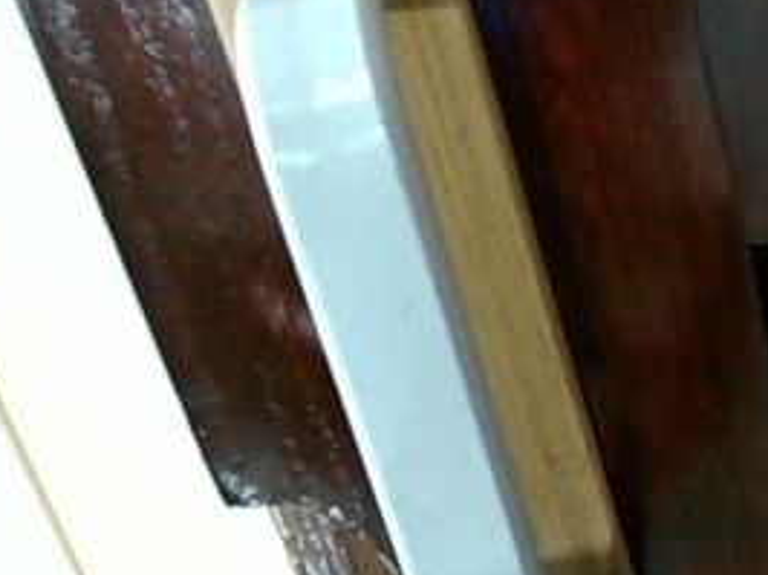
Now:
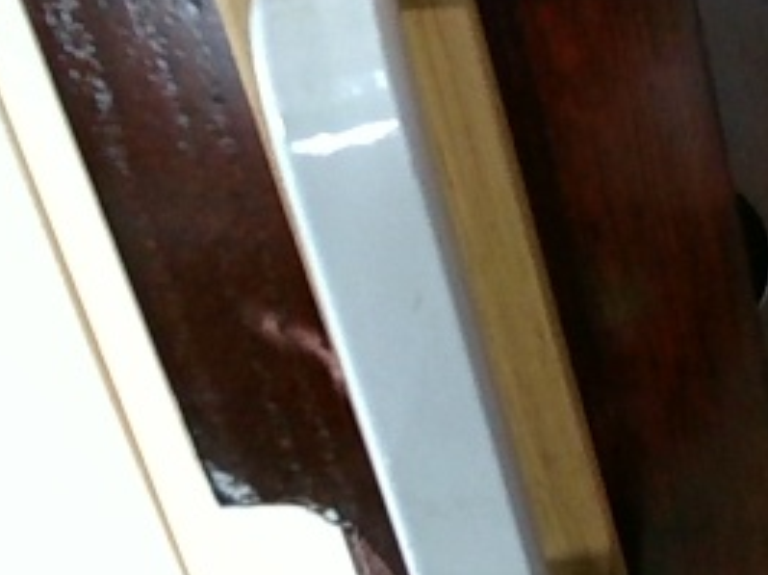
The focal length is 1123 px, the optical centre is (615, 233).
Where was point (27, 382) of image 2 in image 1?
out of view
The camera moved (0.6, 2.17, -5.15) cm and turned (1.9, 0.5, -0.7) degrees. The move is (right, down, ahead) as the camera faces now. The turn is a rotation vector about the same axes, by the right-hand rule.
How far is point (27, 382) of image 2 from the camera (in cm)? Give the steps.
In image 1: out of view, so can't triangulate
Estimated depth ~ 26.2 cm
